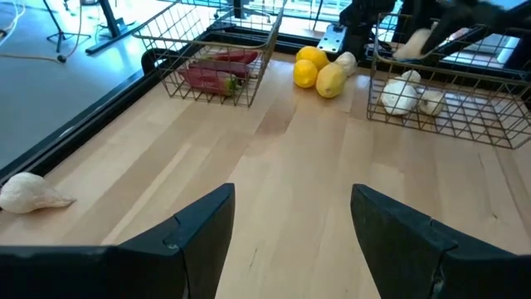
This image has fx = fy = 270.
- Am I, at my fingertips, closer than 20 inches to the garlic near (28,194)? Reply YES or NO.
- YES
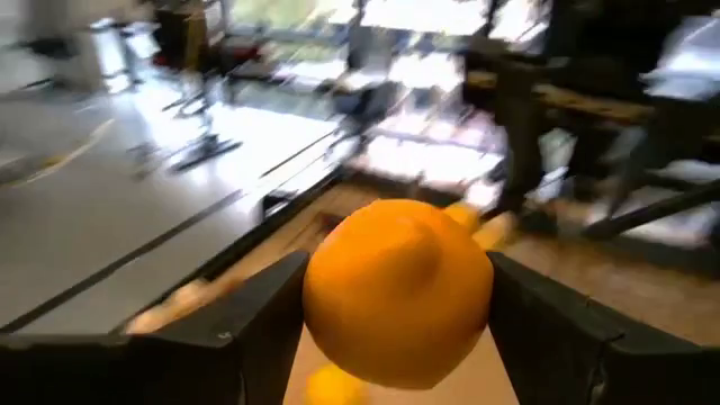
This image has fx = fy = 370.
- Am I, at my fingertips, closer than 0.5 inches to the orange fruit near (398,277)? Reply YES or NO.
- NO
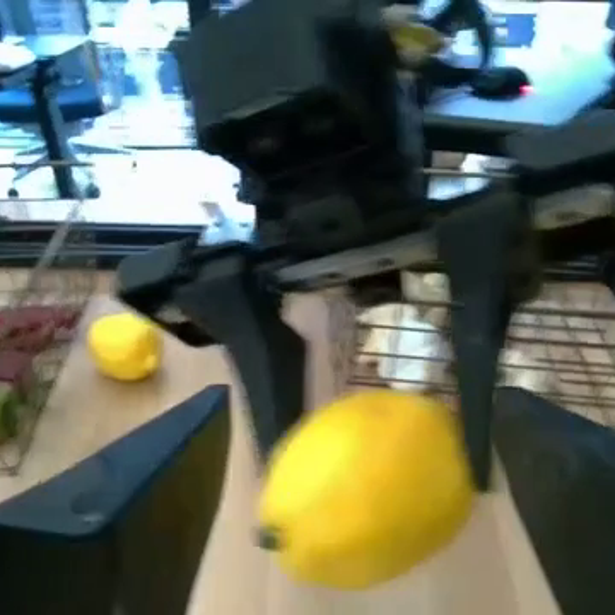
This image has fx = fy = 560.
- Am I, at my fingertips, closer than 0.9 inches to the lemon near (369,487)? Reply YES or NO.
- NO
